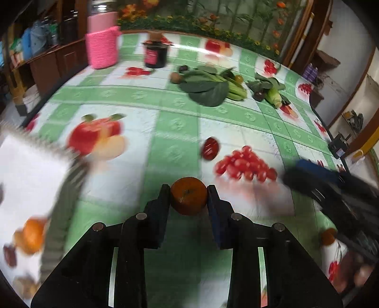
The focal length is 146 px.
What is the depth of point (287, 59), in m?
0.898
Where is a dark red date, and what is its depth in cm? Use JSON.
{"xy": [210, 148], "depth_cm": 16.2}
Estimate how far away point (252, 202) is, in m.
0.148
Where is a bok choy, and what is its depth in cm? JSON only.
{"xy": [274, 98], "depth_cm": 28.5}
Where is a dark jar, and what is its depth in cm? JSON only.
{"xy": [155, 53], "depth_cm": 26.3}
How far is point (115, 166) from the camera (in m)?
0.142
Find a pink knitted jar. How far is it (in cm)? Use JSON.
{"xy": [102, 45], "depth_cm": 21.7}
